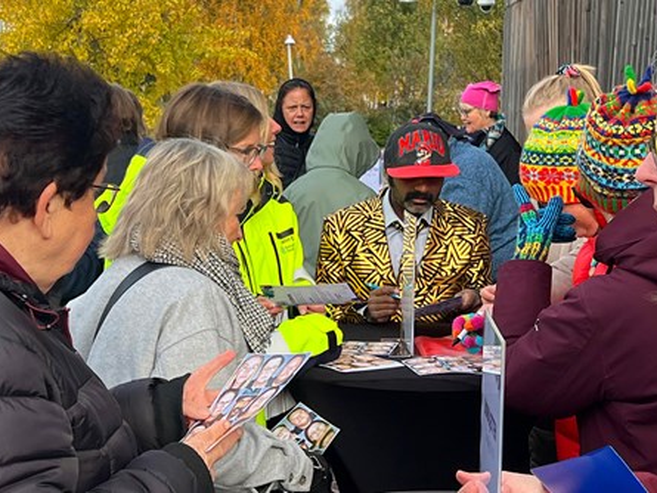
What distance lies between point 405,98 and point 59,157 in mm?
37953

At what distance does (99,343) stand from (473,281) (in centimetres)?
203

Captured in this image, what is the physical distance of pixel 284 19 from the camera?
37.2 m

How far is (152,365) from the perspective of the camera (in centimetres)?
346

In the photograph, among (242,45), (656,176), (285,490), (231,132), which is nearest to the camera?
(656,176)

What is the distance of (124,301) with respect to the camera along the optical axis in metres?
3.51

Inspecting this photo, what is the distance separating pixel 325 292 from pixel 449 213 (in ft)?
3.06

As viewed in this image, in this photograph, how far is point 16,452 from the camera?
197cm

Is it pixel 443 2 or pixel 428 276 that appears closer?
pixel 428 276

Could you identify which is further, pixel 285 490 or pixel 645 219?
pixel 285 490

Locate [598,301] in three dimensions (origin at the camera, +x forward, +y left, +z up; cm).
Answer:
(308, -72, -15)

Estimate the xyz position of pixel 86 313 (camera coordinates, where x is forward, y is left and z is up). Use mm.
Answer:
(3649, 755, -210)

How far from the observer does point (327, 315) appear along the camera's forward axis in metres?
5.20

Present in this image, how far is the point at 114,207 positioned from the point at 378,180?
434cm

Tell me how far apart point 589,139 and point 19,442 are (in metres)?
2.02

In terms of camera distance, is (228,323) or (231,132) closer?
(228,323)

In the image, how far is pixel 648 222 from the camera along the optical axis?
10.1 feet

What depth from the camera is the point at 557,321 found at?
10.4 feet

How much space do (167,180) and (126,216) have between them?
18 cm

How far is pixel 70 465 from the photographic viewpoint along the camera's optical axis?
6.82ft

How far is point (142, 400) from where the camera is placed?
2.93 meters

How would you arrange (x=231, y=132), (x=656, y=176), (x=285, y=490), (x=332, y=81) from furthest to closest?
(x=332, y=81) → (x=231, y=132) → (x=285, y=490) → (x=656, y=176)

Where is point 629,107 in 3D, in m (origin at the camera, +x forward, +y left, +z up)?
(3.35, -0.87, 0.40)
